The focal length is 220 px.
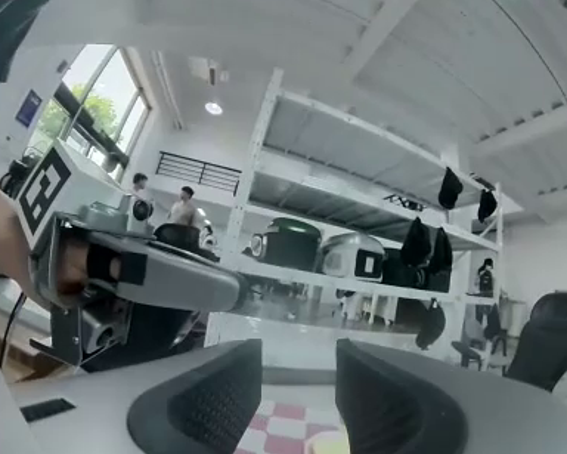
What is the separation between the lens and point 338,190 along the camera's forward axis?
105.9cm

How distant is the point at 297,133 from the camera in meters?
1.347

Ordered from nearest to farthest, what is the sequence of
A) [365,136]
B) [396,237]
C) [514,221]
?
[365,136], [396,237], [514,221]

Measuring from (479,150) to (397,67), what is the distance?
59.72 inches

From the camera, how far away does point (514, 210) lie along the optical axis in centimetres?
270.4

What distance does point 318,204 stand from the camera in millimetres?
1300

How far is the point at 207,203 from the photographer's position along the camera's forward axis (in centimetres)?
651.9

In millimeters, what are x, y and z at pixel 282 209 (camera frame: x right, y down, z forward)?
(-7, -126, 1584)

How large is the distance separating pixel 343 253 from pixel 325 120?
73.7 cm

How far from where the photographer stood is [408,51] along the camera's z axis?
138.2 cm

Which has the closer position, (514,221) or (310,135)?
(310,135)

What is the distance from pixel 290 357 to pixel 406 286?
32.23 inches

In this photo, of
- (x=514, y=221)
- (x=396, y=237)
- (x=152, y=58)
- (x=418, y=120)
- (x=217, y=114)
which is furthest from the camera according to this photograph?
(x=217, y=114)

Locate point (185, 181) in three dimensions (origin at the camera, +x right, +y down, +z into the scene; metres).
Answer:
(-2.918, -1.344, 6.382)

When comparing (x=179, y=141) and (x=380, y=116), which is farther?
(x=179, y=141)

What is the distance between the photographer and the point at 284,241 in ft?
3.735

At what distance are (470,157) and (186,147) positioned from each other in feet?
23.121

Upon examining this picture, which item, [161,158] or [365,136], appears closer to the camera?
[365,136]

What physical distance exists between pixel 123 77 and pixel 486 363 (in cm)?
711.9

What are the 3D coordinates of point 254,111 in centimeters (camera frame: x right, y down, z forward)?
(-82.7, -312.5, 572.1)

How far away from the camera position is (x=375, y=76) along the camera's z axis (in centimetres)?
173.4

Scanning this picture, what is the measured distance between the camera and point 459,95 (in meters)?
1.585

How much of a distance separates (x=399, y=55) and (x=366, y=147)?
1.055 metres
